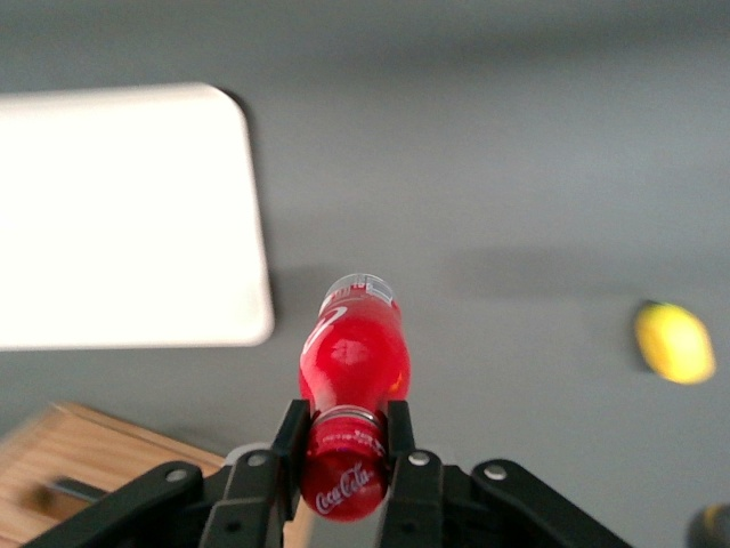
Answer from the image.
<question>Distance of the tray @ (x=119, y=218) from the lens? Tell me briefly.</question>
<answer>Somewhere near 0.446 m.</answer>
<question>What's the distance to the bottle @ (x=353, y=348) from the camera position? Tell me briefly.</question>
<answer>Looks like 0.171 m.</answer>
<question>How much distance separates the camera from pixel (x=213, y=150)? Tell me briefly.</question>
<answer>About 0.418 m from the camera.</answer>
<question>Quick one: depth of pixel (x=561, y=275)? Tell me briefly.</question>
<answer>0.447 m, roughly.</answer>
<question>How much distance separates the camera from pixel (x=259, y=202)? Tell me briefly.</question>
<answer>0.436 m or so.</answer>
